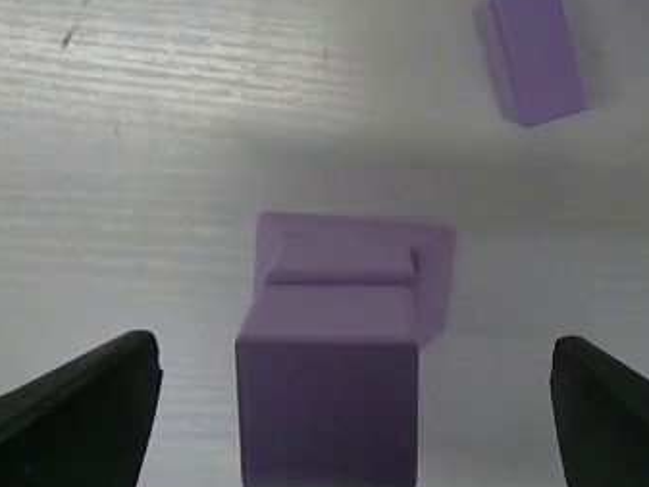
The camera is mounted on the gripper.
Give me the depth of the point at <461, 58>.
19.1 centimetres or so.

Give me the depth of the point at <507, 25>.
16.1 centimetres or so.

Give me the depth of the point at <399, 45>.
19.1 centimetres or so.

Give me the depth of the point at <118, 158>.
20.3 centimetres or so.

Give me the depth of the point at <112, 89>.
19.9 centimetres or so.

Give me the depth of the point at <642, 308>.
20.3 centimetres or so.

